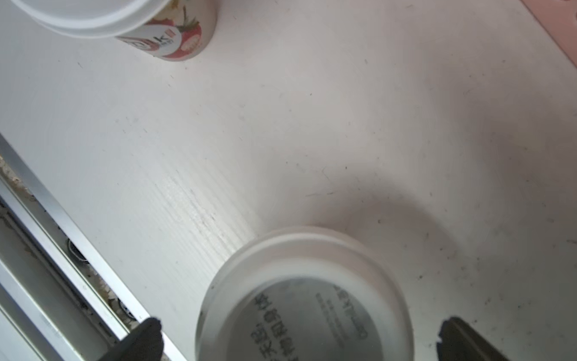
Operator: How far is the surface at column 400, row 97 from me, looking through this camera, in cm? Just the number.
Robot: 15.7
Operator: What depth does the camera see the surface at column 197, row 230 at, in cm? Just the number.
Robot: 16.7
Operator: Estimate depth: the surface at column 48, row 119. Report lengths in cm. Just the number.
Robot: 16.8
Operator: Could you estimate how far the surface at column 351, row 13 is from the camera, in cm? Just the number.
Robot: 15.6
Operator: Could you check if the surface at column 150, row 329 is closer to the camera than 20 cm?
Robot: Yes
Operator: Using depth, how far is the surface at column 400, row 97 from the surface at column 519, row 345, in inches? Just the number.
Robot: 5.8
